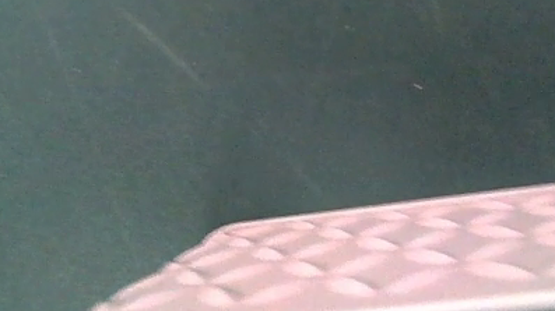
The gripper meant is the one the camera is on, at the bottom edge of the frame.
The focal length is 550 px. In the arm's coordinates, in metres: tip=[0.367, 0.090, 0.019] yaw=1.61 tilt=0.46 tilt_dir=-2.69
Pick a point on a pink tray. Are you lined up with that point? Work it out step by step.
Pink tray: pixel (408, 283)
Where the gripper would land: (379, 280)
Offset right in the image: about 0.010 m
Offset up in the image: about 0.013 m
Image right, in the arm's axes = (cos(yaw), sin(yaw)) = (cos(1.61), sin(1.61)) = (-0.039, 0.999)
Image up, in the arm's axes = (-sin(yaw), cos(yaw)) = (-0.999, -0.039)
Move = offset right * image right + offset up * image up = 0.010 * (-0.039, 0.999) + 0.013 * (-0.999, -0.039) = (-0.013, 0.009) m
Target = tip + move = (0.367, 0.090) + (-0.013, 0.009) = (0.354, 0.099) m
Distance to move = sqrt((-0.013)^2 + 0.009^2) = 0.016 m
Lined up (within 0.02 m)? 0.016 < 0.02, so yes
